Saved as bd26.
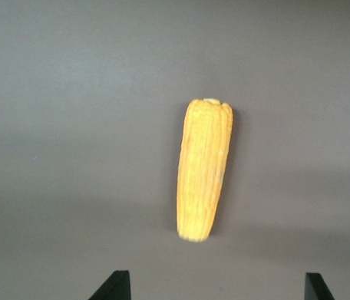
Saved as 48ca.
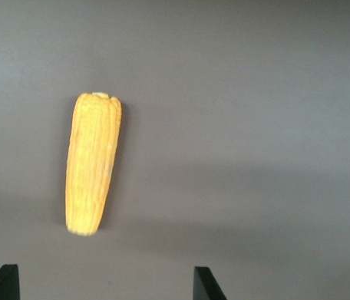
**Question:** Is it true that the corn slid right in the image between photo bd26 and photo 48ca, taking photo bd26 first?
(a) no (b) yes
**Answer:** (a) no

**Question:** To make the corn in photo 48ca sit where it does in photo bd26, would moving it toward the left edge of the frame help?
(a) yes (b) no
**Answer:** (b) no

